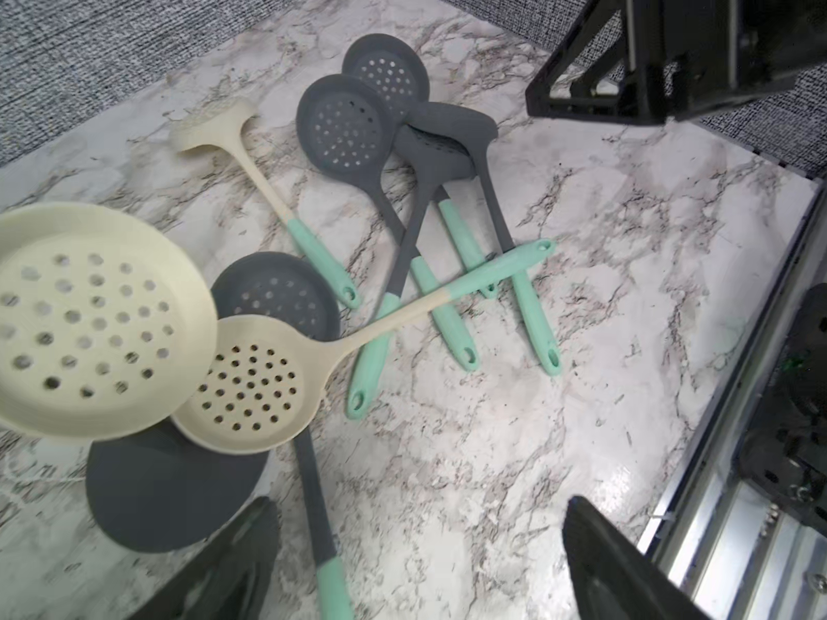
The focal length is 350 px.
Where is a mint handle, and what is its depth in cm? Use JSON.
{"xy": [348, 289], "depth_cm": 31.5}
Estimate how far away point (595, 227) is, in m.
0.35
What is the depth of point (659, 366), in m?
0.29
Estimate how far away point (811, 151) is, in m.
0.42
